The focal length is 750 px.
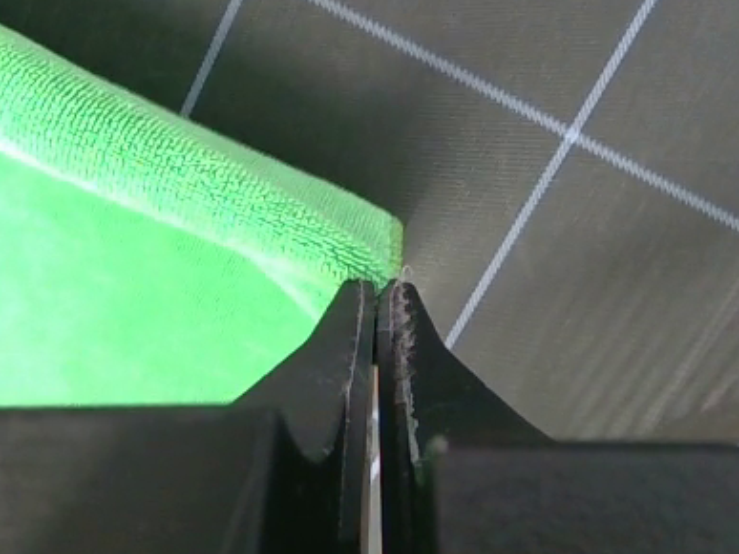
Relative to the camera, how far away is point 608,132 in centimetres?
21.4

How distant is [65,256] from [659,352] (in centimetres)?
19.1

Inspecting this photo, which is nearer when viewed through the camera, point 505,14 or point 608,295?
point 505,14

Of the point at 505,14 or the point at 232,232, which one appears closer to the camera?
the point at 232,232

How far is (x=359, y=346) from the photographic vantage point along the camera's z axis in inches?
4.18

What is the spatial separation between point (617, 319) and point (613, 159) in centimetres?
5.0

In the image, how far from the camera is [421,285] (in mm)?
233

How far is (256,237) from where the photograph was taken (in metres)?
0.157

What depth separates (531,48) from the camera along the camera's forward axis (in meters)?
0.209

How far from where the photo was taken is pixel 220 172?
0.521 feet

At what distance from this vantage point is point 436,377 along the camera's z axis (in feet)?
0.314

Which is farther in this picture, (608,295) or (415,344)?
(608,295)

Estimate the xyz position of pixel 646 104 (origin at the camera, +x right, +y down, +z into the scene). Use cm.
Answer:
(8.0, -5.0, 21.1)

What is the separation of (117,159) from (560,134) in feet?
0.408

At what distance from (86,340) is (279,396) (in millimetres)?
183

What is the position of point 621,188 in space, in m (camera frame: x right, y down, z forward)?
(0.075, -0.026, 0.219)

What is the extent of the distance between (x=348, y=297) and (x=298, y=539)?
0.081 m

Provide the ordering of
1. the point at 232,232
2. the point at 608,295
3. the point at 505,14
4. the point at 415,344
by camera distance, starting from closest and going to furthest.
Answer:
the point at 415,344 < the point at 232,232 < the point at 505,14 < the point at 608,295

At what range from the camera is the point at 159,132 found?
161 mm

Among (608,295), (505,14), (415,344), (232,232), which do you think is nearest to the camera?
(415,344)

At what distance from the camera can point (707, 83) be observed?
0.208 m

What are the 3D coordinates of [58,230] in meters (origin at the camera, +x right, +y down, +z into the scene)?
(-0.100, -0.015, 0.241)

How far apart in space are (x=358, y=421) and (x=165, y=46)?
168 mm
